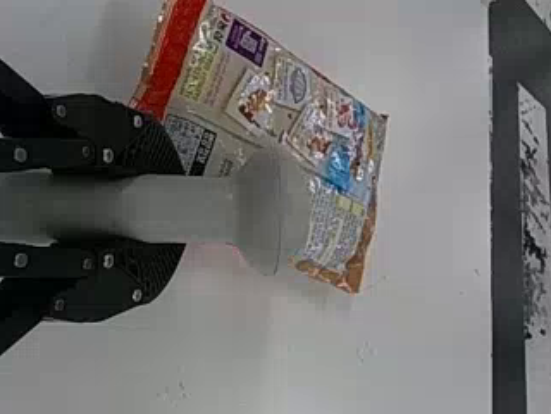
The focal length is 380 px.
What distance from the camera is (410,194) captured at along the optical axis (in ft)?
1.341

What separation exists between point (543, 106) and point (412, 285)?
2936mm

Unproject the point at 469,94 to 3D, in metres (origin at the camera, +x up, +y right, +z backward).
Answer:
(0.163, 0.280, -0.519)

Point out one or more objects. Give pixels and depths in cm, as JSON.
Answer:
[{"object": "bag", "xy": [309, 121], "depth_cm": 28.6}, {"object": "scanner", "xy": [188, 209], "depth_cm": 18.5}]

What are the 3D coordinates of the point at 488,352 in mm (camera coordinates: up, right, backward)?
(-178, 260, -438)

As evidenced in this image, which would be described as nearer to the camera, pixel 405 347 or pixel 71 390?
pixel 71 390

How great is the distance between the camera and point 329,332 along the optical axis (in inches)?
12.63

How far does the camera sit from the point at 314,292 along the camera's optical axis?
0.319 m

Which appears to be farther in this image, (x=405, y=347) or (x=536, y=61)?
(x=536, y=61)

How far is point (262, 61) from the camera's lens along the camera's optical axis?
27.0cm

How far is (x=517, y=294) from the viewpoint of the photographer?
193.4cm

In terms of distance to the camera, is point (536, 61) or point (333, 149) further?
point (536, 61)

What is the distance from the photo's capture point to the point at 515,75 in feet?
7.834

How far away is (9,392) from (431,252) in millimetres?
379

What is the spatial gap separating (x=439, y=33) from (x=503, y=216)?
1833 millimetres

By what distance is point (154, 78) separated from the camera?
0.816 ft

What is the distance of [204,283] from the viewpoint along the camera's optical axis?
270 millimetres

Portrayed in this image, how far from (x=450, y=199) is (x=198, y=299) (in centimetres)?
33.3
